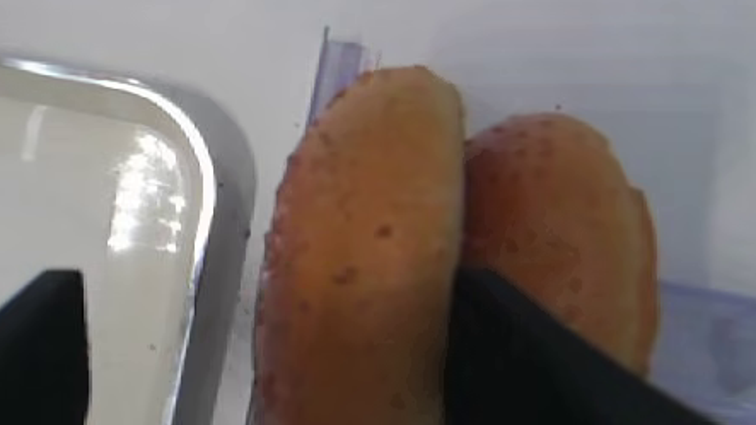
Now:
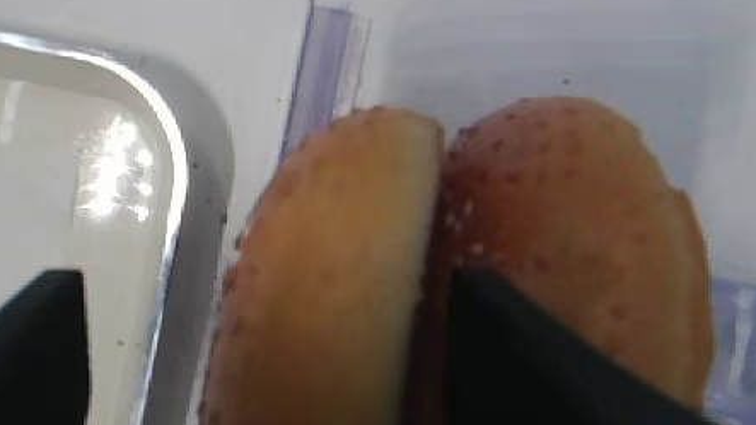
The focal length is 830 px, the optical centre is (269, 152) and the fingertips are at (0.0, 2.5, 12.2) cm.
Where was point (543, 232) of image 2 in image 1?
[515, 221]
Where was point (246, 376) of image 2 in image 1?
[292, 338]
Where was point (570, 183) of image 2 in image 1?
[540, 180]
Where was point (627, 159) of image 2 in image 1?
[590, 161]
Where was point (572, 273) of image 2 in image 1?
[537, 254]
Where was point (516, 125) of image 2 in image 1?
[501, 136]
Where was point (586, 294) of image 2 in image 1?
[548, 271]
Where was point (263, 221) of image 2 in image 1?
[295, 190]
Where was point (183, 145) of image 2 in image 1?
[211, 165]
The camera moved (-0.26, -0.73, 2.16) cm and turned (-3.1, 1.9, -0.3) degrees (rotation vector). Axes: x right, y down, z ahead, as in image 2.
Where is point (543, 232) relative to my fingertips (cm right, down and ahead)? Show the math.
In image 1: (515, 221)
Lens distortion: small
Corrected for the turn = (515, 221) rotated by (3.1, -1.9, 0.3) degrees = (484, 177)
Disparity in x = 484 − 543 = -59 px
Pixels from centre = 484 − 269 = 215 px
Depth = (focal length × move right − pixels from centre × move ahead) ÷ disparity = (830 × (-0.26) − 215 × 2.16) ÷ (-59) = (-215.8 − 464.4) ÷ (-59) = -680.2 ÷ (-59) = 11.5 cm
Right of the camera = (x − centre x) × depth ÷ focal length = (543 − 269) × 11.5 ÷ 830 = 3.8 cm
Down from the camera = (y − centre y) × depth ÷ focal length = (232 − 152) × 11.5 ÷ 830 = 1.1 cm
Offset = (right, down, depth) − fingertips = (3.8, 1.1, 11.5) − (0.0, 2.5, 12.2) = (3.8, -1.4, -0.7) cm
Is that point where the fingertips would close? maybe
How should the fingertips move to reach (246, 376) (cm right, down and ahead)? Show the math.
In image 1: (292, 338)
Lens distortion: small
Corrected for the turn = (292, 338) rotated by (3.1, -1.9, 0.3) degrees = (264, 291)
Disparity in y = 291 − 376 = -85 px
Pixels from centre = 291 − 152 = 139 px
Depth = (focal length × move down − pixels from centre × move ahead) ÷ disparity = (830 × (-0.73) − 139 × 2.16) ÷ (-85) = (-605.9 − 300.24) ÷ (-85) = -906.14 ÷ (-85) = 10.7 cm
Right of the camera = (x − centre x) × depth ÷ focal length = (246 − 269) × 10.7 ÷ 830 = -0.3 cm
Down from the camera = (y − centre y) × depth ÷ focal length = (376 − 152) × 10.7 ÷ 830 = 2.9 cm
Offset = (right, down, depth) − fingertips = (-0.3, 2.9, 10.7) − (0.0, 2.5, 12.2) = (-0.3, 0.4, -1.5) cm
Is that point where the fingertips would close? yes
